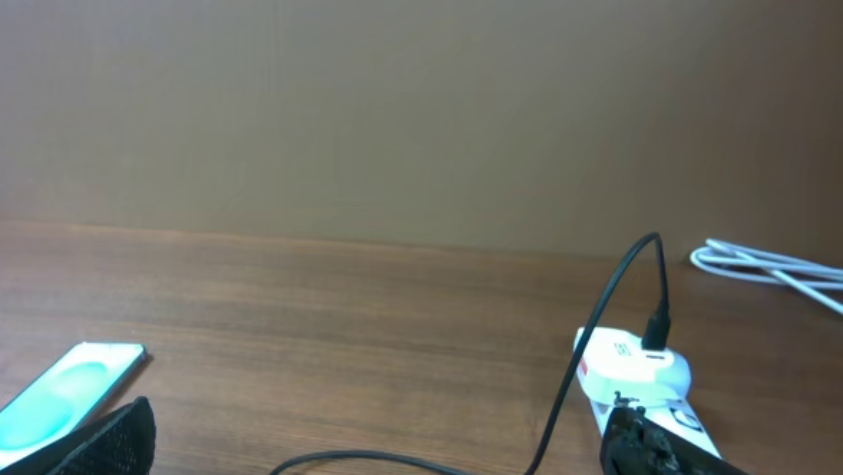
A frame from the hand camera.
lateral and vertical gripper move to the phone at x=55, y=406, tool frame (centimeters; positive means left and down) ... +24, +17
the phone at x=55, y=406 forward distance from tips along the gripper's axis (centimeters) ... 19
